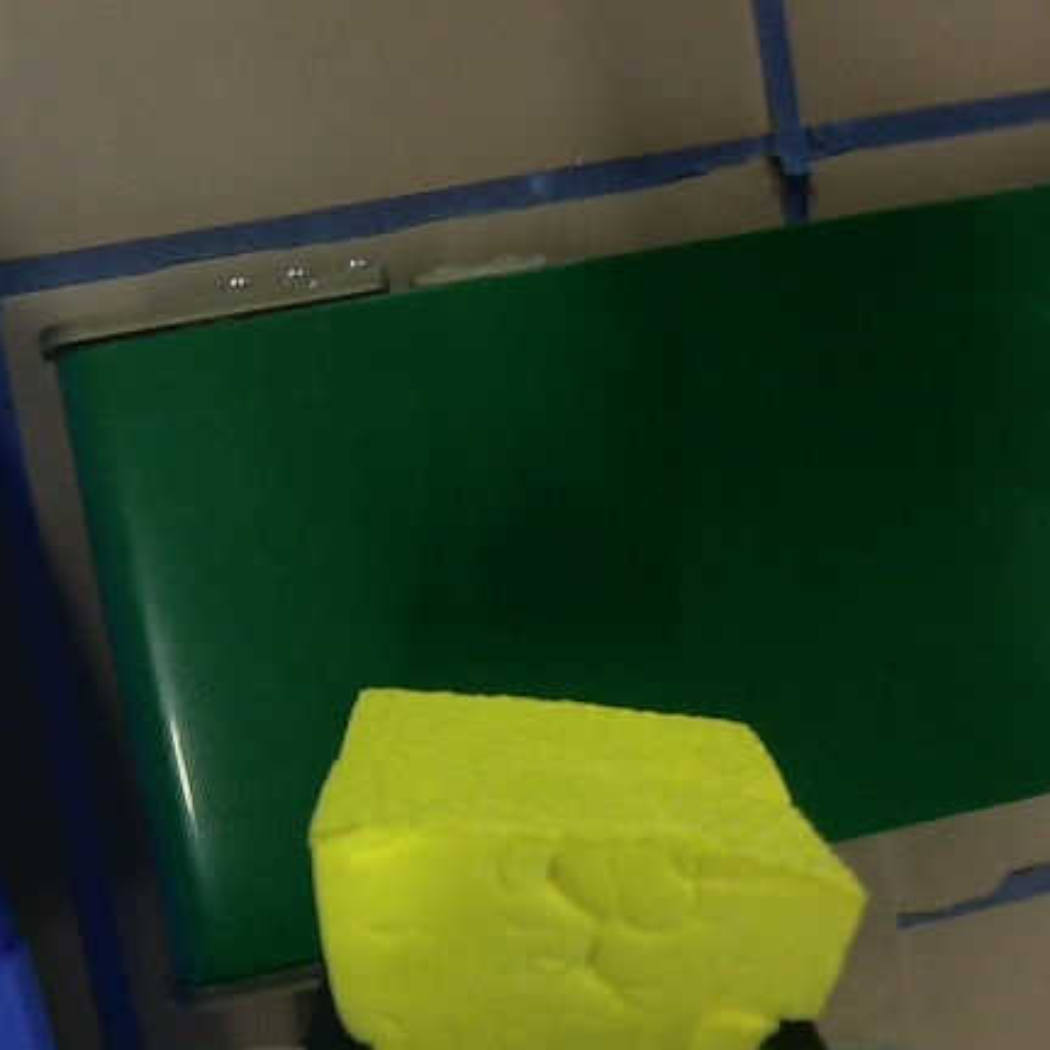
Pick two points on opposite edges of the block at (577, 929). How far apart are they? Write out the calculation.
True size ≈ 6.3 cm
Edge pixels: (320, 929), (856, 929)
Apparent size = 856 - 320 = 536 px
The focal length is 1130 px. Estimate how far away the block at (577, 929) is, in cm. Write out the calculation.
Depth = focal length × true size / apparent size = 1130 × 6.3 / 536 = 13.3 cm
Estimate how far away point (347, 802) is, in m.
0.14
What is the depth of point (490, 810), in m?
0.14
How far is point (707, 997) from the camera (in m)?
0.13
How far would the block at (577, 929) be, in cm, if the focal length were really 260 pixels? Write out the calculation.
Depth = focal length × true size / apparent size = 260 × 6.3 / 536 = 3.1 cm
